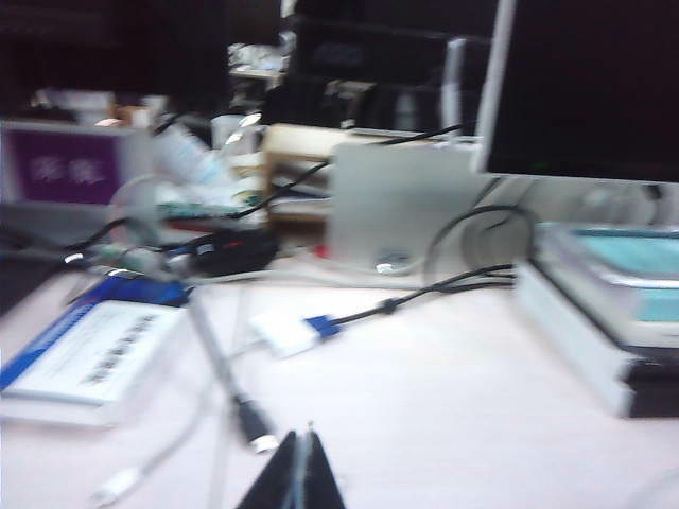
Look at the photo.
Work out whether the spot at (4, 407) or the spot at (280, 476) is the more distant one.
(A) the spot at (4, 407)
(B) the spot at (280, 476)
(A)

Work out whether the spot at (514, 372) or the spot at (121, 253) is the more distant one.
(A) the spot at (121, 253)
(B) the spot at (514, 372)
(A)

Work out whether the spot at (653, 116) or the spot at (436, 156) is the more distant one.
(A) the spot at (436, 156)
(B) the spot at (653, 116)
(A)

